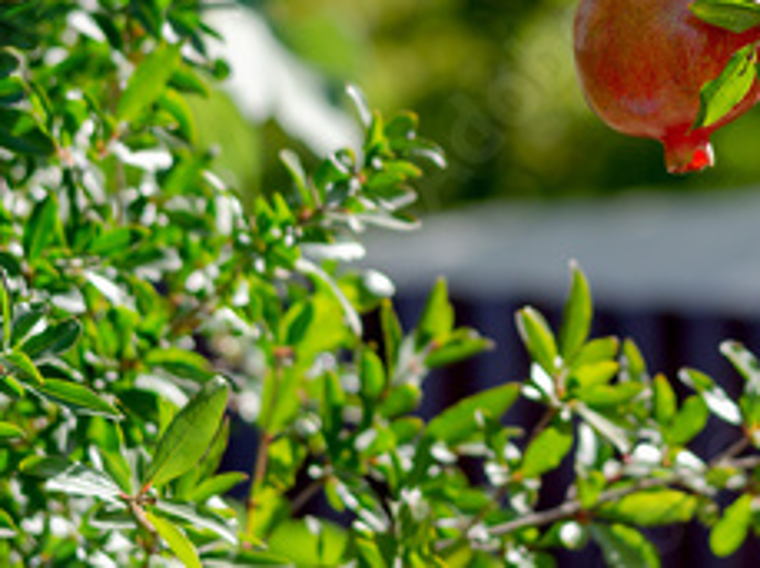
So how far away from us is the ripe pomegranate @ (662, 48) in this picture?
about 1.069 m

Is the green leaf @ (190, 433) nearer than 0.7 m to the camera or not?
no

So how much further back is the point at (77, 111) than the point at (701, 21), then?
about 0.213 m

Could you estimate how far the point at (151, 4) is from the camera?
about 1.307 m

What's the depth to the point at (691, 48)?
about 1.069 m

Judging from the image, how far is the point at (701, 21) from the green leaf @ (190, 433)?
about 0.251 m

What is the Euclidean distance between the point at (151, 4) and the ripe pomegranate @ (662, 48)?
about 0.338 m

